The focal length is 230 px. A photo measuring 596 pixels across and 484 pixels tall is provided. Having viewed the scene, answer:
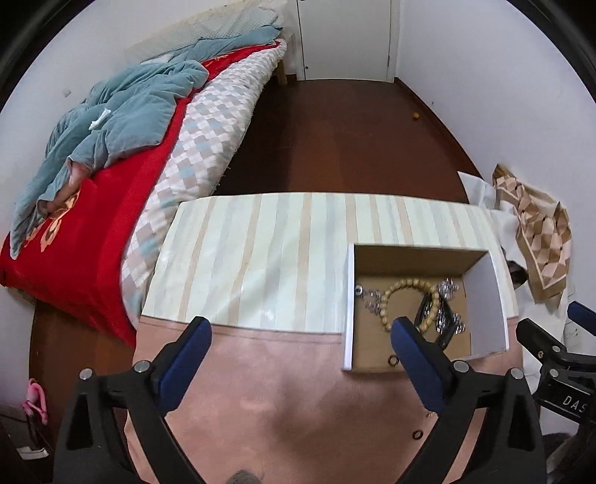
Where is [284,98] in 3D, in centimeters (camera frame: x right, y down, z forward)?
(-11.9, -118.8, 147.3)

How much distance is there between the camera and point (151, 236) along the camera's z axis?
0.310 m

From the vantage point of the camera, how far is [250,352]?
0.790ft

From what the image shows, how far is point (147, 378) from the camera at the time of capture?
0.192ft

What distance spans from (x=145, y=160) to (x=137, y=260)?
9.44 inches

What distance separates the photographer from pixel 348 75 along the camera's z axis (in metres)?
1.638

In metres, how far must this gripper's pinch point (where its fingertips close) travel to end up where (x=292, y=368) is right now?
0.137

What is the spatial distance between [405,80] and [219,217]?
2104 millimetres

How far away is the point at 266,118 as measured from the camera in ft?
4.291

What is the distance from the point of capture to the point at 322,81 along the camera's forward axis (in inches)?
64.83

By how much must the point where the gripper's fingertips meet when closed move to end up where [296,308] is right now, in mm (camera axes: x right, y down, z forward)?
(-3, 31, 133)

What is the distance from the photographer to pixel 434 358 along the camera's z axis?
0.234 ft

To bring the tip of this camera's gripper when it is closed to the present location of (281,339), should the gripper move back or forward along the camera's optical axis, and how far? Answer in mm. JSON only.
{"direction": "forward", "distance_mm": 116}

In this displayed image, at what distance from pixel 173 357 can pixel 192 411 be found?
8.45 inches

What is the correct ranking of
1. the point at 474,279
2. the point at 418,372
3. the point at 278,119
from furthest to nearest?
the point at 278,119 → the point at 474,279 → the point at 418,372

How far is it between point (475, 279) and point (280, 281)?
252 mm

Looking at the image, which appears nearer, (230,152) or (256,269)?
(256,269)

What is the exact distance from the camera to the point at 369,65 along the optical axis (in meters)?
1.507

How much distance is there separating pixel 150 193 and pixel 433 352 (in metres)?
0.450

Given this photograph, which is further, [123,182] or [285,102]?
[285,102]

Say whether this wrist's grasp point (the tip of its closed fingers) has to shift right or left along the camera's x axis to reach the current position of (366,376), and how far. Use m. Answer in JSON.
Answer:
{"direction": "right", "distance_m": 0.074}

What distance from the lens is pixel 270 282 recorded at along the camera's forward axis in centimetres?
28.0

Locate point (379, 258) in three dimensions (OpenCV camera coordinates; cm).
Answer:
(8.6, 0.7, 23.8)

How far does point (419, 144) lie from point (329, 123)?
55.5cm

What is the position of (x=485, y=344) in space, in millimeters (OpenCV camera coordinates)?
(216, 107, 184)

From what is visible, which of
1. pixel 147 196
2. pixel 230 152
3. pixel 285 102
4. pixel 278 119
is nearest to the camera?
pixel 147 196

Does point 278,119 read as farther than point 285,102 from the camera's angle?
No
